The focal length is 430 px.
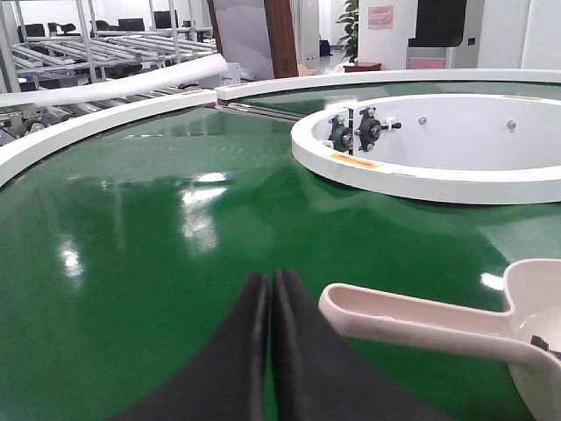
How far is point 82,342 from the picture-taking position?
0.357 metres

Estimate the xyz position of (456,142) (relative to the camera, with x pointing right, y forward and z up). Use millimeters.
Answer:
(462, 1078, 122)

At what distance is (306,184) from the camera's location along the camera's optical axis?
0.662 meters

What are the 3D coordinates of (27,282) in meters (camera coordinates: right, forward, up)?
(-0.245, 0.443, -0.093)

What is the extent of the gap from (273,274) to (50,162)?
2.760ft

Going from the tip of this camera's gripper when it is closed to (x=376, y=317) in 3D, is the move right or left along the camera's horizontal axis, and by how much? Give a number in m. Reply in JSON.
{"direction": "right", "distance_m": 0.057}

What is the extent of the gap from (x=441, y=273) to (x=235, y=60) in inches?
76.99

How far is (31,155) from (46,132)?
11.1 cm

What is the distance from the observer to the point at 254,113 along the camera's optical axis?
1189 mm

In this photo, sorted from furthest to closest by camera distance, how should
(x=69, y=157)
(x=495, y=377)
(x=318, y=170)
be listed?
1. (x=69, y=157)
2. (x=318, y=170)
3. (x=495, y=377)

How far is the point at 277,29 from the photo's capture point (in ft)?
6.218

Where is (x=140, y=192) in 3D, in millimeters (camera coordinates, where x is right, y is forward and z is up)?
(-199, 670, -1)

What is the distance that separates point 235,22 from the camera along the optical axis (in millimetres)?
2085

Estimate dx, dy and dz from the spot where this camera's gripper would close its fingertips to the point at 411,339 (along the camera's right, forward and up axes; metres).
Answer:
(0.077, 0.116, -0.050)

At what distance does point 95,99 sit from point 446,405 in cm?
167.1

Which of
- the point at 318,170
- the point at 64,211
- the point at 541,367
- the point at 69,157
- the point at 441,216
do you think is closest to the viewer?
the point at 541,367

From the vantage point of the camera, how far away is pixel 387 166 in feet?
2.001

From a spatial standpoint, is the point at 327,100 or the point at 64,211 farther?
the point at 327,100

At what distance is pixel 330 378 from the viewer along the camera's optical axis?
0.069 meters

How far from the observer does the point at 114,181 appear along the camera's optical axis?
71.9cm

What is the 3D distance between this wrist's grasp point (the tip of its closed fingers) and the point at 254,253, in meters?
0.361

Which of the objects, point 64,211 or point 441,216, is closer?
point 441,216

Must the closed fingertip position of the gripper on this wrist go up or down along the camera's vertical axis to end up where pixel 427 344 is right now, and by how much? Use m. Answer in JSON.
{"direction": "down", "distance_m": 0.053}

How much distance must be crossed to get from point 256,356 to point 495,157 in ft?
3.641

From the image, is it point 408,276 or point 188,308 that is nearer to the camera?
point 188,308

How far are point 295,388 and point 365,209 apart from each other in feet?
1.690

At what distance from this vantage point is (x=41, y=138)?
86.5 centimetres
